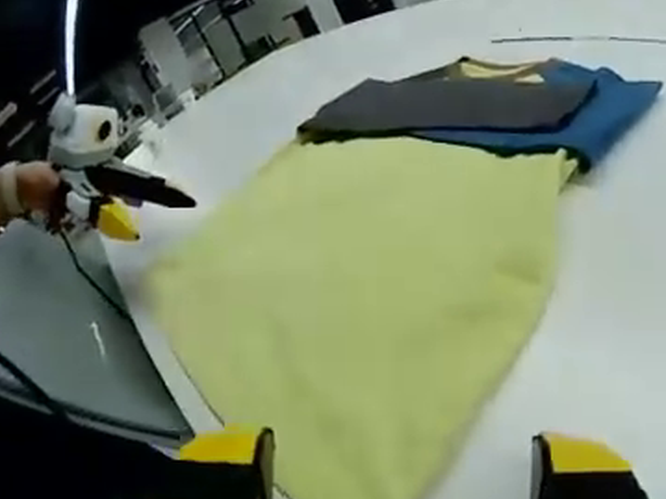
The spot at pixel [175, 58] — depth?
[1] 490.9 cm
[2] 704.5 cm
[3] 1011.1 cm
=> [1]
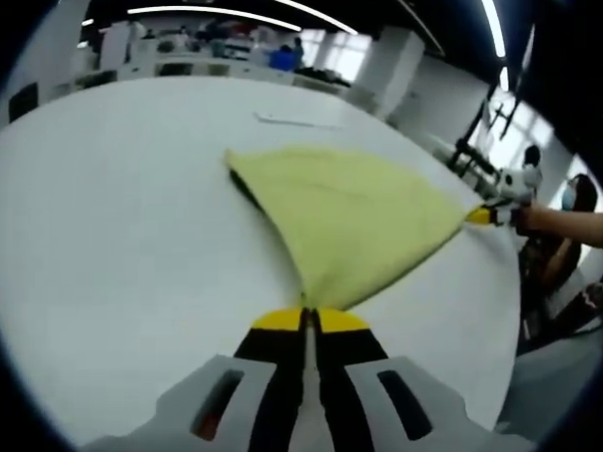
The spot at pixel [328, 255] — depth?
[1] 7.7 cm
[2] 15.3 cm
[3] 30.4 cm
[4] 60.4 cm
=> [2]
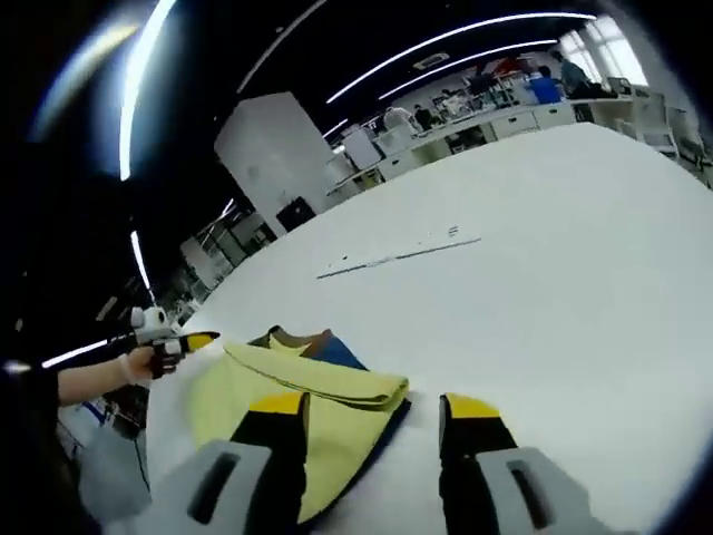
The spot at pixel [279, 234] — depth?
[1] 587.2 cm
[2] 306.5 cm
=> [2]
